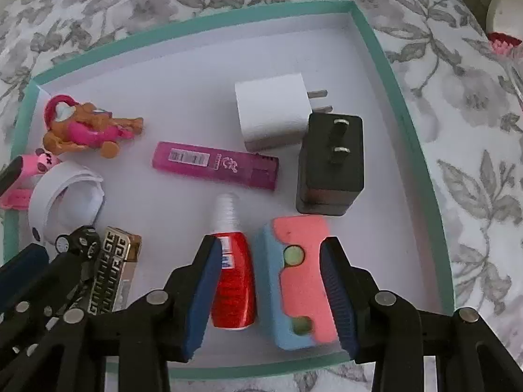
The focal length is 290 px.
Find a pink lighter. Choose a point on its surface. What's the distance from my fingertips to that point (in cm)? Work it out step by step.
Where the fingertips would meet: pixel (269, 246), depth ≈ 12.9 cm
Pink lighter: pixel (209, 163), depth ≈ 16.9 cm
Ahead = object depth − fingertip depth = 16.9 − 12.9 = 4.0 cm
Right of the fingertips ≈ -3.6 cm
Down from the fingertips ≈ -3.9 cm
Distance = √(ahead² + right² + down²) = √(4.0² + (-3.6)² + (-3.9)²) = 6.6 cm
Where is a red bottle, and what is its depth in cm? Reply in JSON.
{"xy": [234, 309], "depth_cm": 13.3}
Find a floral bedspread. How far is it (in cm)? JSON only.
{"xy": [483, 163], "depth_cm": 17.1}
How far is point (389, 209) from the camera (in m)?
0.165
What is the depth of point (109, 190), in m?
0.180
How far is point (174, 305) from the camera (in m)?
0.075
